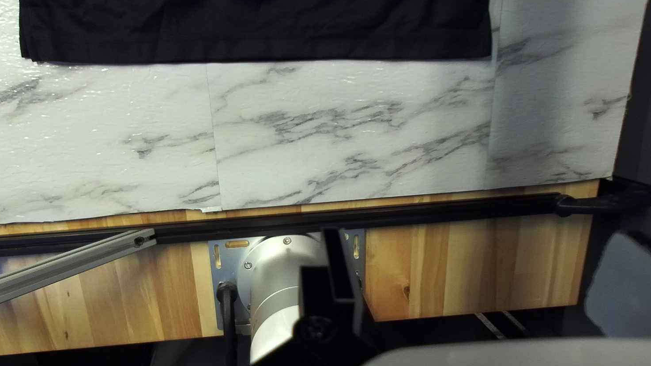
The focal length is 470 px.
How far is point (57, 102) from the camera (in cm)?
48.1
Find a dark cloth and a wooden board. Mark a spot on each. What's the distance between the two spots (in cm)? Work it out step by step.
Dark cloth: at (79, 29), depth ≈ 45.6 cm
Wooden board: at (488, 264), depth ≈ 58.5 cm
Offset in the image plane ≈ 51.8 cm
Depth offset = 58.5 - 45.6 = 12.9 cm
Straight-line distance = √(offset in the image plane² + depth offset²) = √(51.8² + 12.9²) = 53.4 cm
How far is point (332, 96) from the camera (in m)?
0.497
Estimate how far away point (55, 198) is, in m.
0.516
